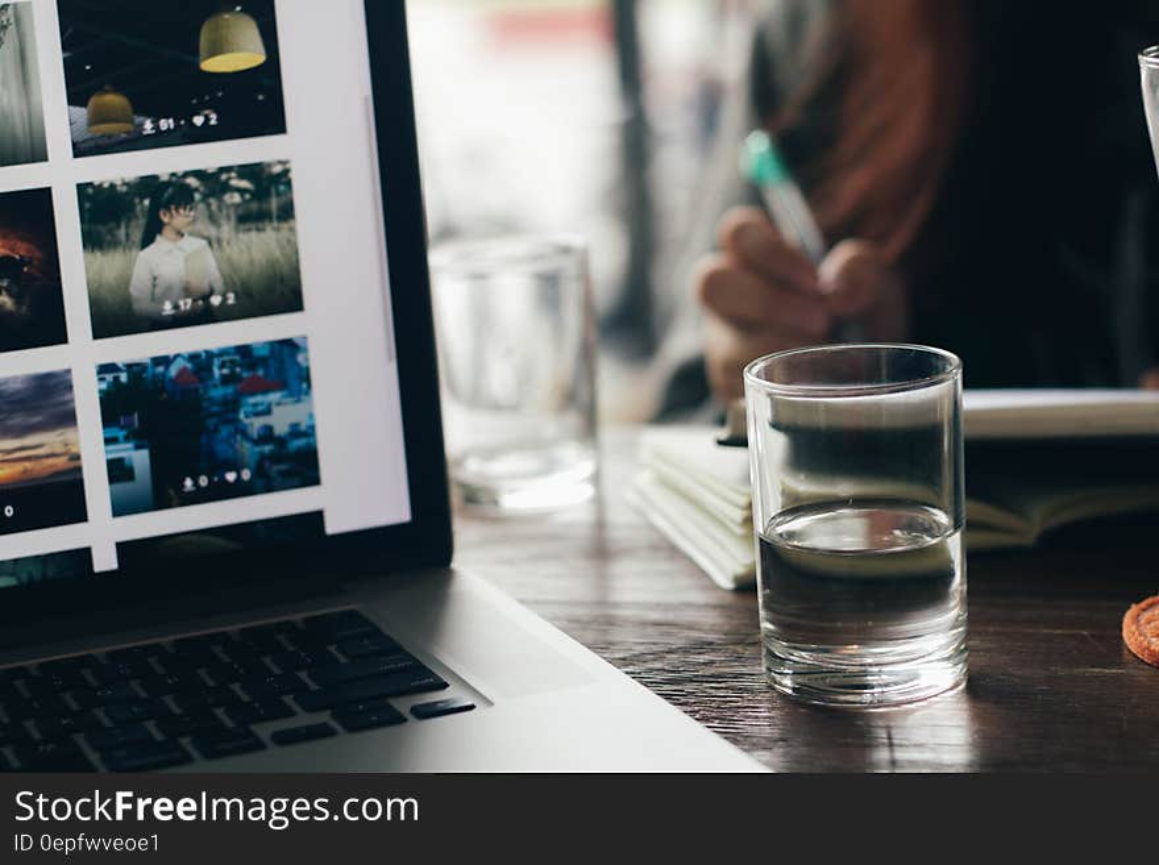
What is the length of the empty drinking glass at pixel x=518, y=369 at its widest or tallest, whichever is longer? Measure in centimetres. around 10 centimetres
How wide is the empty drinking glass at pixel x=518, y=369, for grasping purposes? Measure in centimetres. 6 centimetres, roughly.
What does the glass of water at pixel x=860, y=522 measure across? Measure in centimetres. Approximately 6 centimetres.
In the real world, how long is the laptop key at pixel x=370, y=689? Measure in centimetres. Best guess, 4 centimetres.
